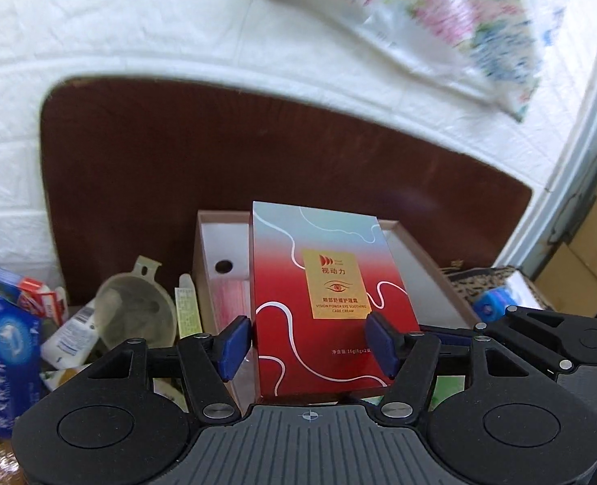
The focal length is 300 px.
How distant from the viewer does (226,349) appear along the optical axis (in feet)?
0.326

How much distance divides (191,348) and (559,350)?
0.577 ft

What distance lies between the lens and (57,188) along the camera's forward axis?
21.2cm

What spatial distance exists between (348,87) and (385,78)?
0.050 metres

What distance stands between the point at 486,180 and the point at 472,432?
1.686ft

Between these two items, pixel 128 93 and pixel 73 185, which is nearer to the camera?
pixel 128 93

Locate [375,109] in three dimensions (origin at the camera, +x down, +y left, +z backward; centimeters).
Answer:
(-15.5, -8.9, -32.1)

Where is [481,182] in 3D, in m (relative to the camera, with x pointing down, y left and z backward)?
(-0.104, -0.309, -0.440)

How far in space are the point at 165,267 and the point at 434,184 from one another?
1.208 ft

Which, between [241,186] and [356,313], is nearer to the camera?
[356,313]

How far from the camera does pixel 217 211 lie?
0.298 m

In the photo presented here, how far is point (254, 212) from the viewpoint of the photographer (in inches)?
6.97

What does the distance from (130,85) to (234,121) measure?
0.100 meters

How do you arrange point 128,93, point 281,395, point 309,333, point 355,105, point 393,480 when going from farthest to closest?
point 355,105
point 128,93
point 309,333
point 281,395
point 393,480

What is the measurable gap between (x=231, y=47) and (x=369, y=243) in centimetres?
20.6

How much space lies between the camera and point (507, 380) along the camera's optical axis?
59mm

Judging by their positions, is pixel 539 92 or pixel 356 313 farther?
pixel 539 92

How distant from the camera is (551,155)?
57.8cm

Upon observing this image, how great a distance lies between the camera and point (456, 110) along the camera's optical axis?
36.7cm

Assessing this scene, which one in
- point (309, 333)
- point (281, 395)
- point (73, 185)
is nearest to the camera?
point (281, 395)

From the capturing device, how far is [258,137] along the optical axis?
0.270 m

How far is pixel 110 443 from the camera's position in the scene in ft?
0.140

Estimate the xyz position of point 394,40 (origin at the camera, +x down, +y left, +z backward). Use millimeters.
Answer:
(-214, -99, -256)
